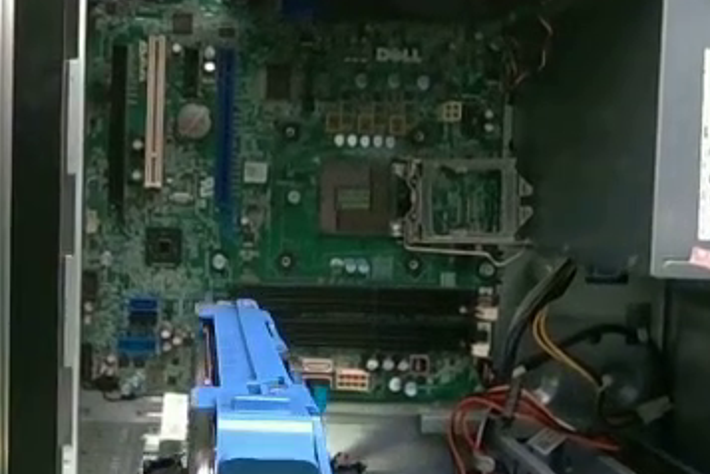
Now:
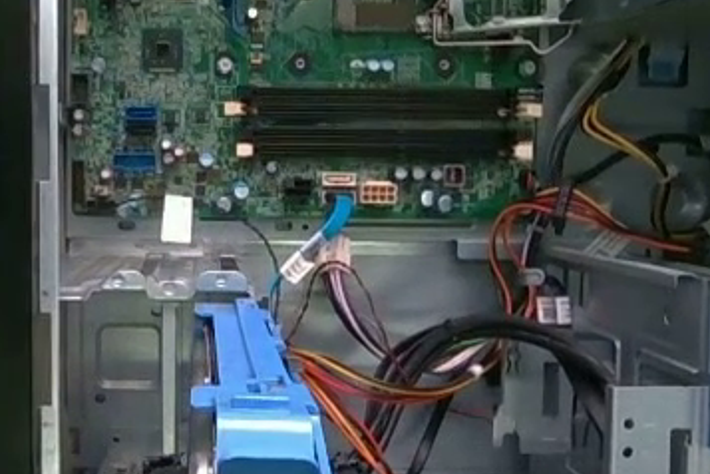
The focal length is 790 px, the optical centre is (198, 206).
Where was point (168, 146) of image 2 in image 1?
[166, 336]
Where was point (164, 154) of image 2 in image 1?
[163, 342]
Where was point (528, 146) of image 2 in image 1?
[484, 345]
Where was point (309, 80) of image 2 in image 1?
[293, 277]
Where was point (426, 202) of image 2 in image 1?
[394, 387]
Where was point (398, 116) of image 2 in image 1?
[371, 311]
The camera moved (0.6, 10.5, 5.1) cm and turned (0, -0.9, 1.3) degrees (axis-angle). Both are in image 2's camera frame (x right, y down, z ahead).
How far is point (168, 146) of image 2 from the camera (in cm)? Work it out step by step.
Same point in image 1: (166, 336)
Lens distortion: small
Corrected for the turn = (166, 336) rotated by (0, 0.9, -1.3) degrees = (181, 336)
Parallax in y = 336 - 146 = 190 px
Pixels from centre = 336 - 206 = 130 px
Depth = (focal length · move down - pixels from centre · move ahead) / parallax = (790 · 10.5 - 130 · 5.1) / 190 = (8295 - 663) / 190 = 7632 / 190 = 40.2 cm
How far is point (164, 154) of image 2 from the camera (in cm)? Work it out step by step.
Same point in image 1: (163, 342)
Lens distortion: small
Corrected for the turn = (163, 342) rotated by (0, 0.9, -1.3) degrees = (179, 343)
Parallax in y = 343 - 154 = 189 px
Pixels from centre = 343 - 206 = 137 px
Depth = (focal length · move down - pixels from centre · move ahead) / parallax = (790 · 10.5 - 137 · 5.1) / 189 = (8295 - 698.7) / 189 = 7596.3 / 189 = 40.2 cm
